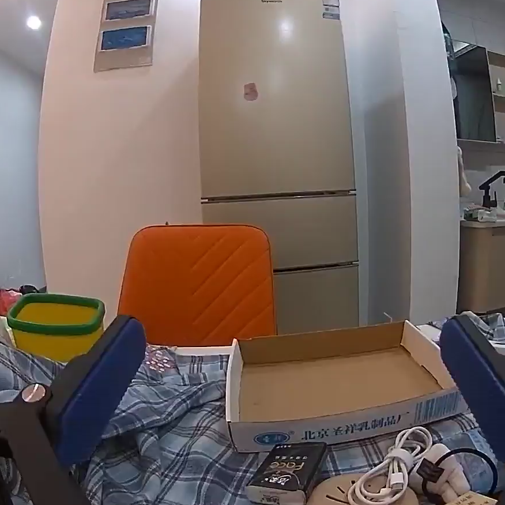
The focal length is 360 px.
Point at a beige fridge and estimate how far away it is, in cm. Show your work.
Pixel: (272, 87)
Edges: (201, 159), (352, 152)
Span in the image = √((352 − 201)² + (159 − 152)²) = 151 px
True span ≈ 51.1 cm
Depth = focal length × true span / span in the image = 360 × 51.1 / 151 = 121.8 cm
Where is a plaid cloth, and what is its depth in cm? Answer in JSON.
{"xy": [164, 477], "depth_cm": 22.5}
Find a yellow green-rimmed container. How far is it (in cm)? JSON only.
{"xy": [58, 326], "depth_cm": 35.0}
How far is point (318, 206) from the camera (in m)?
1.185
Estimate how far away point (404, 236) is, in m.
1.392
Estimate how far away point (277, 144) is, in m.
1.152
